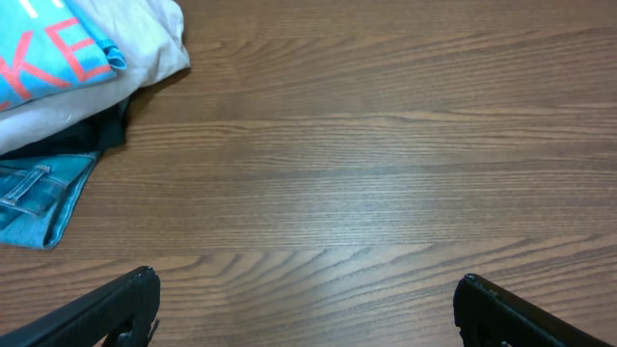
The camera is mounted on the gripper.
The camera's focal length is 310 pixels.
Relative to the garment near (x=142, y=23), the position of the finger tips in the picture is lower.
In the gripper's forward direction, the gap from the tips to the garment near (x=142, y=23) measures 12.6 inches.
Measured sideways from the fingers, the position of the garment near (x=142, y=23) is 7.5 inches to the left.
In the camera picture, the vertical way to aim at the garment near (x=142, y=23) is up.
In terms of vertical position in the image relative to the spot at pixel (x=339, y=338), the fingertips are further up.
